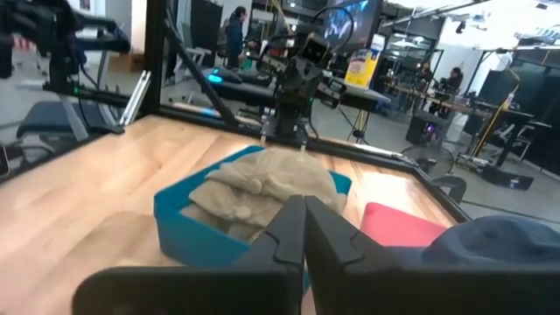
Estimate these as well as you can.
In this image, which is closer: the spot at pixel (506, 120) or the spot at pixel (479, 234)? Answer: the spot at pixel (479, 234)
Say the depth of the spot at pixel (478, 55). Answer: approx. 15.0 feet
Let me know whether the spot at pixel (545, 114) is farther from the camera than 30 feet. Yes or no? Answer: no
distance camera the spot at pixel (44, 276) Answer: approx. 0.9 feet
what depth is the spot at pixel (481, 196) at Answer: approx. 11.1 feet
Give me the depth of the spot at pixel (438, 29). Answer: approx. 16.1 feet
